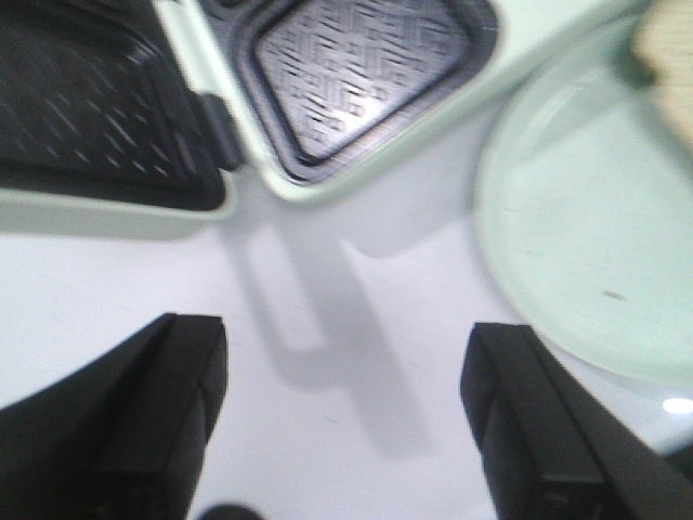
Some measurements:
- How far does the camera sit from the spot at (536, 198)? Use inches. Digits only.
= 11.6
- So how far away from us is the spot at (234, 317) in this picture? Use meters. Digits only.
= 0.367
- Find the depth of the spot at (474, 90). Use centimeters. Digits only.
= 26.1
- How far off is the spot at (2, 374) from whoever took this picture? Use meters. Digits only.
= 0.447
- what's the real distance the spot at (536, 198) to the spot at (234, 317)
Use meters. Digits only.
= 0.211
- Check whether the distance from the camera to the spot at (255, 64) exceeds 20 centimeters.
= Yep
